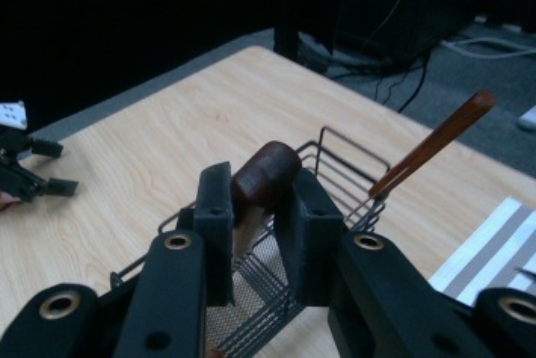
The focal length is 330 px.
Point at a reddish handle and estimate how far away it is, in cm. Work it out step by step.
Pixel: (434, 144)
Endpoints: (370, 197), (491, 94)
Apparent span = √((491 - 370)² + (197 - 94)²) = 159 px
True span ≈ 10.1 cm
Distance = focal length × true span / apparent span = 330 × 10.1 / 159 = 21.0 cm
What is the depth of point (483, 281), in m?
0.32
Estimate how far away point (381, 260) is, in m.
0.06
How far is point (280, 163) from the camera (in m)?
0.09
